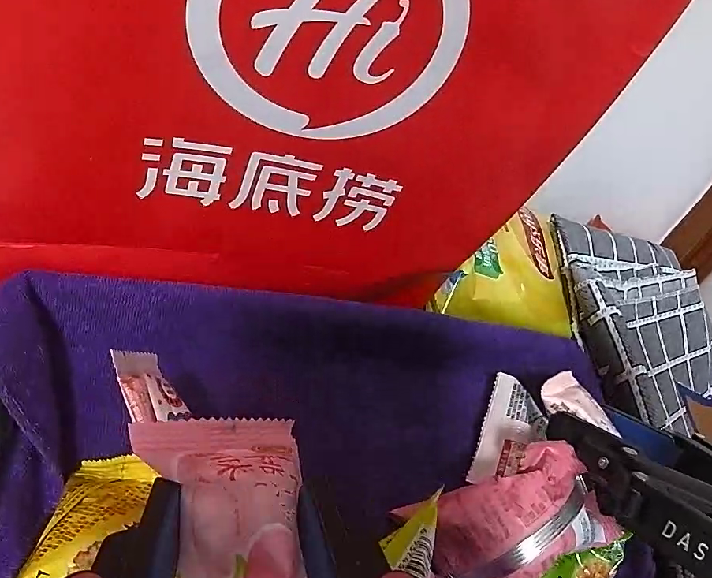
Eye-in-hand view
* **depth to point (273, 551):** 10.1 cm
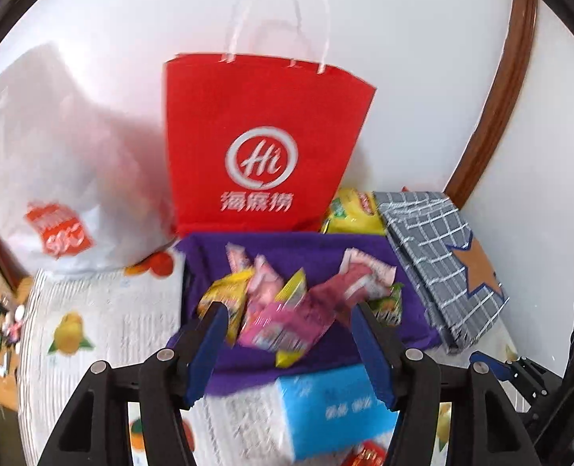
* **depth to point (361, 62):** 32.2 cm
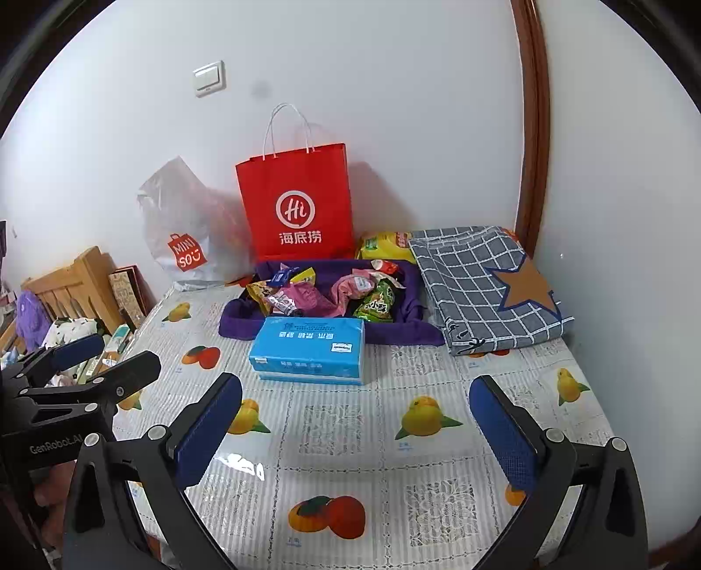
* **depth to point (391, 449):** 28.0 cm
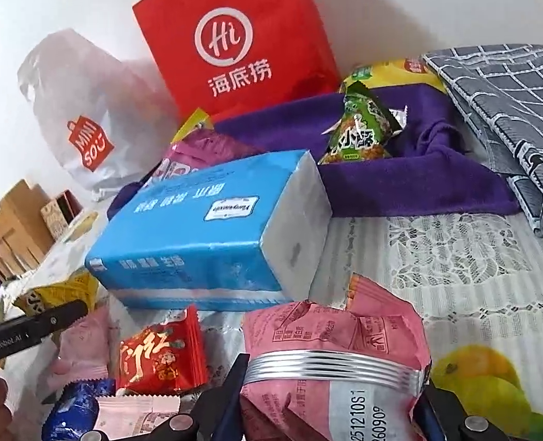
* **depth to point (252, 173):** 17.5 cm
